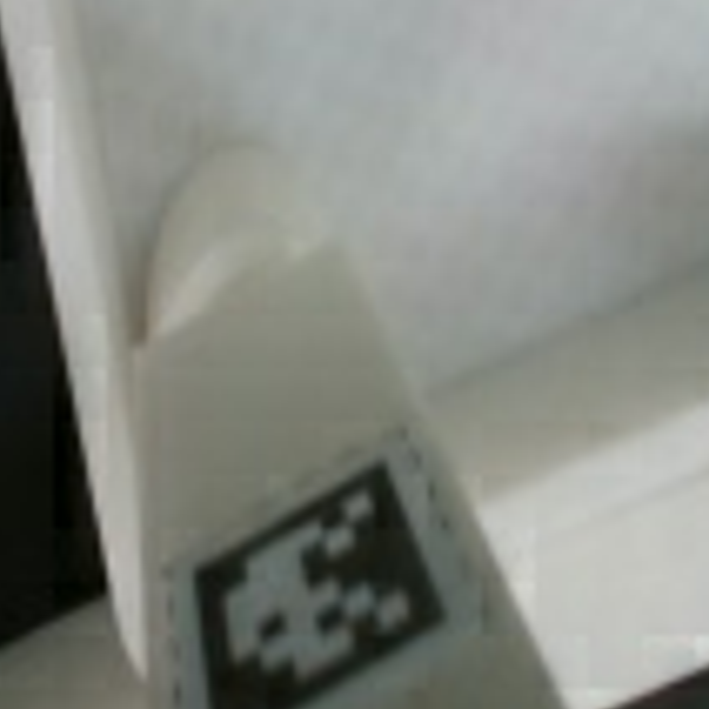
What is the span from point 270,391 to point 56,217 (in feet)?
0.137

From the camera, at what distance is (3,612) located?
19.1 centimetres

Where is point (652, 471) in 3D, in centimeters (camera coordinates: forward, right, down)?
(17.7, 4.8, 1.1)

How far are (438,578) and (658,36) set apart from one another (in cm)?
10.9

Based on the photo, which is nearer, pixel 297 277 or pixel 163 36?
pixel 297 277

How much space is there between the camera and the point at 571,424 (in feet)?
0.591

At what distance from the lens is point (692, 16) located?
18.7 centimetres

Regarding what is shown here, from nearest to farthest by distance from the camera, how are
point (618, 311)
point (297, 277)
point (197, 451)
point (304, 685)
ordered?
1. point (304, 685)
2. point (197, 451)
3. point (297, 277)
4. point (618, 311)

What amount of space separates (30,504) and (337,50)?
7.2 centimetres

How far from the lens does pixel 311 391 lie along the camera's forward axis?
0.124m

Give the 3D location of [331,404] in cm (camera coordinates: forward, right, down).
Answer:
(12.0, -0.3, 0.3)

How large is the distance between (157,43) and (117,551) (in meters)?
0.047

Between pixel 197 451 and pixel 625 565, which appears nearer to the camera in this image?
pixel 197 451

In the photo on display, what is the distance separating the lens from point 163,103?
17.4 centimetres

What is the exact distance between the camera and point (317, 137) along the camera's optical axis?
0.589 feet

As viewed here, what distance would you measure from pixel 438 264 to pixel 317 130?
2.6 centimetres

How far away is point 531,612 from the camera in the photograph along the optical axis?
0.582 ft

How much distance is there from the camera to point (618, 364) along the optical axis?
0.187m

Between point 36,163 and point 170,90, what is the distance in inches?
1.24

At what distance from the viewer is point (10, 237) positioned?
0.577 feet

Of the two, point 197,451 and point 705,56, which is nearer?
point 197,451

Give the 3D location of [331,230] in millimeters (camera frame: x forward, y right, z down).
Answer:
(182, -4, -12)

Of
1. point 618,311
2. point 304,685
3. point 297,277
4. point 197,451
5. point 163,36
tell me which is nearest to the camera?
point 304,685
